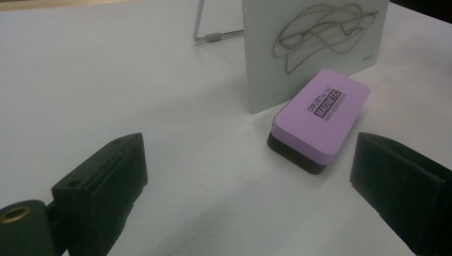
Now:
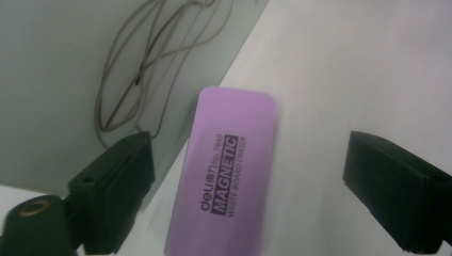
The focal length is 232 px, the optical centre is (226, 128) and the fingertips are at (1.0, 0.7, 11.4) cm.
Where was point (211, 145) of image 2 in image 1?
[323, 89]
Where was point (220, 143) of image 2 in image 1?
[328, 90]
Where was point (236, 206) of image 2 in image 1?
[331, 118]
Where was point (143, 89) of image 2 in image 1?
[302, 40]
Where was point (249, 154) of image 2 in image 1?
[345, 105]
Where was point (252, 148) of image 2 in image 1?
[347, 103]
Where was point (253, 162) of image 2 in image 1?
[344, 113]
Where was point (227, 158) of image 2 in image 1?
[331, 97]
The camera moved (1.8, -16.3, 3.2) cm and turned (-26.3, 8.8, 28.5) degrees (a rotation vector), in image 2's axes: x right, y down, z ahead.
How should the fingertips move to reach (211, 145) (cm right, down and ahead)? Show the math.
In image 1: (323, 89)
Lens distortion: small
With the camera's turn undone = (323, 89) rotated by (26.3, -8.8, -28.5) degrees = (238, -76)
Shift in y = -76 - 145 = -221 px
Pixels from centre = -76 - 128 = -204 px
Depth = (focal length * move down - pixels from centre * move ahead) / shift = (232 * (-16.3) - (-204) * 3.2) / (-221) = (-3781.6 - (-652.8)) / (-221) = -3128.8 / (-221) = 14.2 cm
Right of the camera = (x - centre x) * depth / focal length = (211 - 226) * 14.2 / 232 = -0.9 cm
Down from the camera = (y - centre y) * depth / focal length = (145 - 128) * 14.2 / 232 = 1.0 cm
Offset = (right, down, depth) - fingertips = (-0.9, 1.0, 14.2) - (1.0, 0.7, 11.4) = (-1.9, 0.3, 2.8) cm
If I closed now, would that point be between the fingertips? no
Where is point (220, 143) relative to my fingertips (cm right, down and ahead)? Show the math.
In image 1: (328, 90)
Lens distortion: small
With the camera's turn undone = (328, 90) rotated by (26.3, -8.8, -28.5) degrees = (243, -77)
Shift in y = -77 - 143 = -220 px
Pixels from centre = -77 - 128 = -205 px
Depth = (focal length * move down - pixels from centre * move ahead) / shift = (232 * (-16.3) - (-205) * 3.2) / (-220) = (-3781.6 - (-656)) / (-220) = -3125.6 / (-220) = 14.2 cm
Right of the camera = (x - centre x) * depth / focal length = (220 - 226) * 14.2 / 232 = -0.4 cm
Down from the camera = (y - centre y) * depth / focal length = (143 - 128) * 14.2 / 232 = 0.9 cm
Offset = (right, down, depth) - fingertips = (-0.4, 0.9, 14.2) - (1.0, 0.7, 11.4) = (-1.4, 0.2, 2.8) cm
If I closed now, would that point be between the fingertips? no
